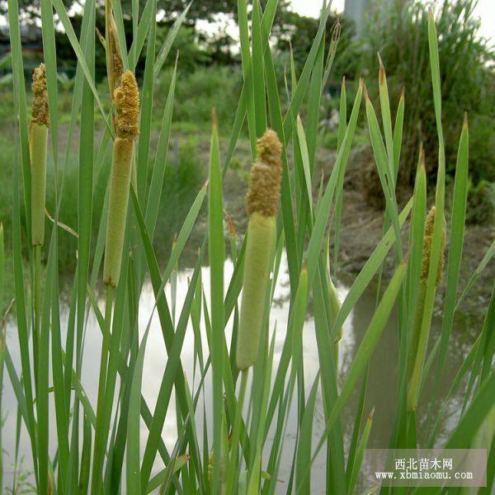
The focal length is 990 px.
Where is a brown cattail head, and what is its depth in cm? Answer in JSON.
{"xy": [266, 176], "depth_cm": 99.6}
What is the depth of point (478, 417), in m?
1.03
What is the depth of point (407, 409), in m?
1.25
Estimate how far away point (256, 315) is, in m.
1.04
